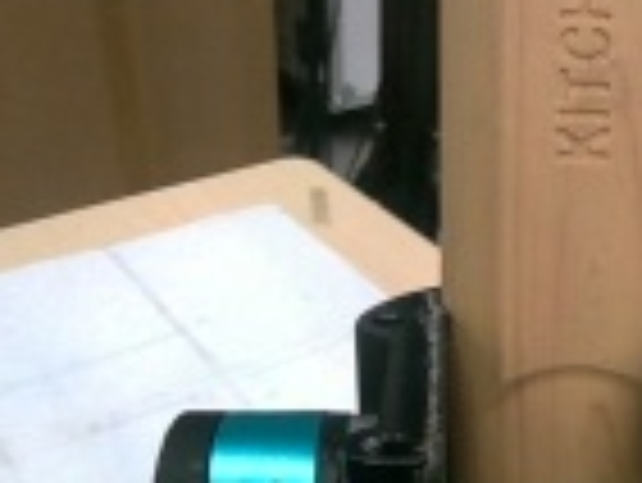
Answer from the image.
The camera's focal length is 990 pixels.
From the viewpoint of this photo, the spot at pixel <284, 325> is 63.9 cm away.
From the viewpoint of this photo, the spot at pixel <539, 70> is 9.5 cm away.
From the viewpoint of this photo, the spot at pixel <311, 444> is 8.3 cm away.
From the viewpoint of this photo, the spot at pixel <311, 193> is 84.7 cm away.
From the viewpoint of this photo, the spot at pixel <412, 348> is 9.4 cm away.
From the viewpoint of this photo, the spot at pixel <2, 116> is 201.6 cm away.
